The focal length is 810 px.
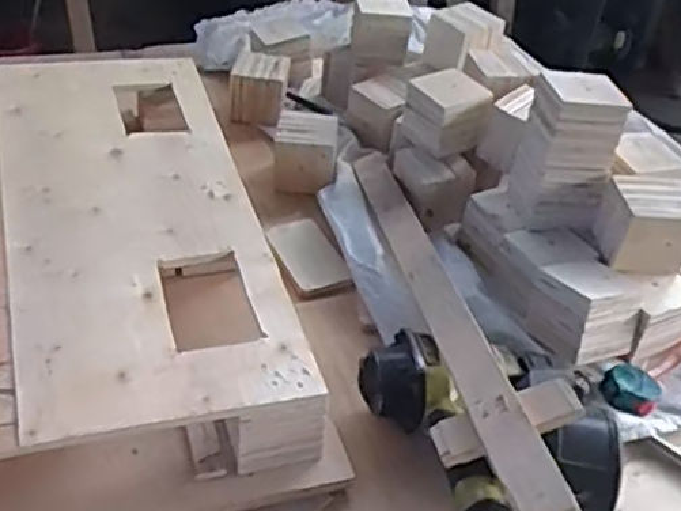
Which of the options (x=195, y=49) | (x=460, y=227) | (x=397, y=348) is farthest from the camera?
(x=195, y=49)

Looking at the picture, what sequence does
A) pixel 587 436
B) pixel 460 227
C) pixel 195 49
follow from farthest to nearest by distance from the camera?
1. pixel 195 49
2. pixel 460 227
3. pixel 587 436

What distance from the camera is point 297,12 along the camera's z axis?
5.341ft

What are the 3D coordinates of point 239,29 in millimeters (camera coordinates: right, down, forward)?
(-190, -427, 1527)

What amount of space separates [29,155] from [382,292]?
1.607 ft

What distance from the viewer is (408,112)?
4.040ft

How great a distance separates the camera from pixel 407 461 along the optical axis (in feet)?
2.857

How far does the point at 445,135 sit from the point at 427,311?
1.157 feet

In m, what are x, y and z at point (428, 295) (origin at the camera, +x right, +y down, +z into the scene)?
(0.103, 0.047, 0.954)

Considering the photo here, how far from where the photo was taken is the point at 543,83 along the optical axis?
43.25 inches

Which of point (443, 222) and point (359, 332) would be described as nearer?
point (359, 332)

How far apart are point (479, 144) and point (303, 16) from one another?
594mm

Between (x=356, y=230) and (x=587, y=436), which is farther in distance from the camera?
(x=356, y=230)

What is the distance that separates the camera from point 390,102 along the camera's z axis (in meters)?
1.343

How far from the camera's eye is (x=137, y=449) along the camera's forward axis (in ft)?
2.702

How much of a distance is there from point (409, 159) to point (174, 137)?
0.356 meters

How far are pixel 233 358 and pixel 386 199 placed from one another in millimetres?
446

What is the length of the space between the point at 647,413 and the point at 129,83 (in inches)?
34.09

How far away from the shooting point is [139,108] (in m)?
1.251

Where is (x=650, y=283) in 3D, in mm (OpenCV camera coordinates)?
(384, 35, 1015)

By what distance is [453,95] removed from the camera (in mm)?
1176

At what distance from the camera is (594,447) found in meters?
0.769

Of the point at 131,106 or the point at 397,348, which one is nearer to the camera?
the point at 397,348
